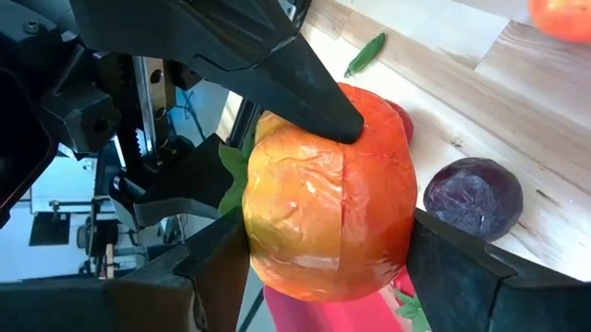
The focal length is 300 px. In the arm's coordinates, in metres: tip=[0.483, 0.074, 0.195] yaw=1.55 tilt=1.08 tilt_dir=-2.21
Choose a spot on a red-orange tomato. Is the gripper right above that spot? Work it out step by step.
Red-orange tomato: at (560, 17)
Where the gripper would land: (540, 221)
Error right in the picture ≈ 0.043 m
Error up in the picture ≈ 0.118 m
Picture right, in the arm's axes = (cos(yaw), sin(yaw)) = (cos(1.55), sin(1.55)) = (0.021, 1.000)
Picture up, in the arm's axes = (-sin(yaw), cos(yaw)) = (-1.000, 0.021)
Move = error right × picture right + error up × picture up = 0.043 × (0.021, 1.000) + 0.118 × (-1.000, 0.021) = (-0.117, 0.045) m
New position = tip + move = (0.483, 0.074) + (-0.117, 0.045) = (0.366, 0.119) m
Length of the move = √((-0.117)² + 0.045²) = 0.125 m
Lined up (within 0.02 m)? 0.125 ≥ 0.02, so no
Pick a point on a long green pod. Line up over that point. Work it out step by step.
Long green pod: at (372, 49)
Where the gripper would land: (540, 221)
Error right in the picture ≈ -0.128 m
Error up in the picture ≈ 0.198 m
Picture right, in the arm's axes = (cos(yaw), sin(yaw)) = (cos(1.55), sin(1.55)) = (0.021, 1.000)
Picture up, in the arm's axes = (-sin(yaw), cos(yaw)) = (-1.000, 0.021)
Move = error right × picture right + error up × picture up = -0.128 × (0.021, 1.000) + 0.198 × (-1.000, 0.021) = (-0.201, -0.124) m
New position = tip + move = (0.483, 0.074) + (-0.201, -0.124) = (0.282, -0.050) m
Length of the move = √((-0.201)² + (-0.124)²) = 0.236 m
Lined up to begin with (within 0.02 m)? 0.236 ≥ 0.02, so no
